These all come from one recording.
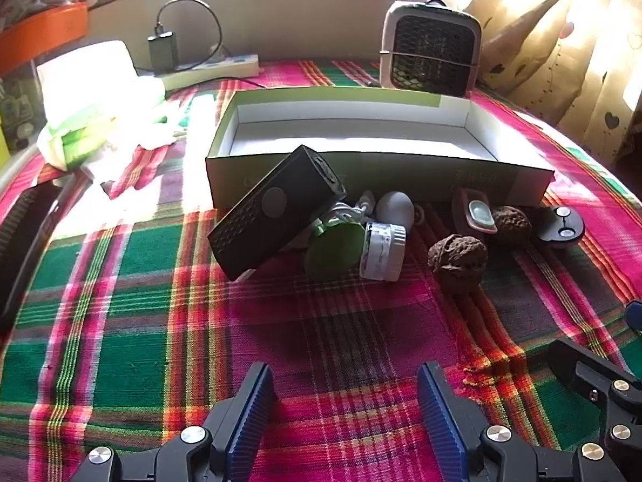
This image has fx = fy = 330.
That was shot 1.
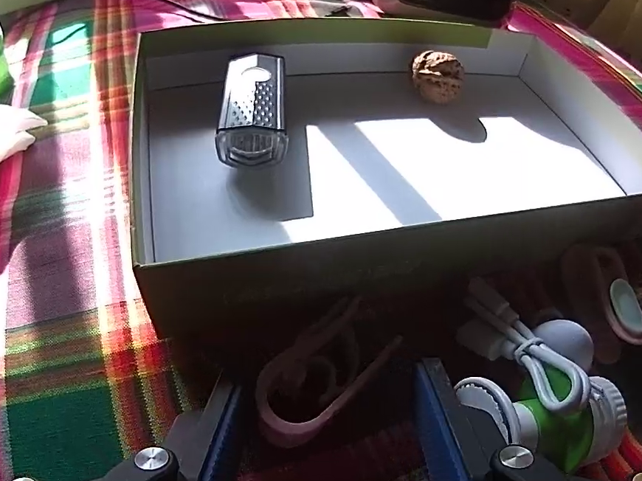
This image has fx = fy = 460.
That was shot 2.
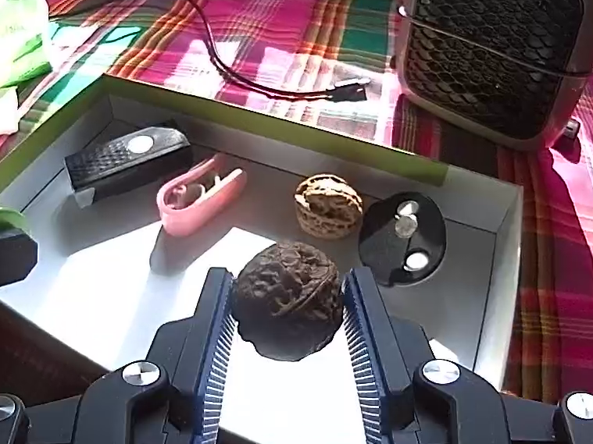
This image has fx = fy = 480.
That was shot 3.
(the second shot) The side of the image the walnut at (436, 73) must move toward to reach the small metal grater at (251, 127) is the left.
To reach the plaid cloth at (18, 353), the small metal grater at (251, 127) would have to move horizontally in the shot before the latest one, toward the left.
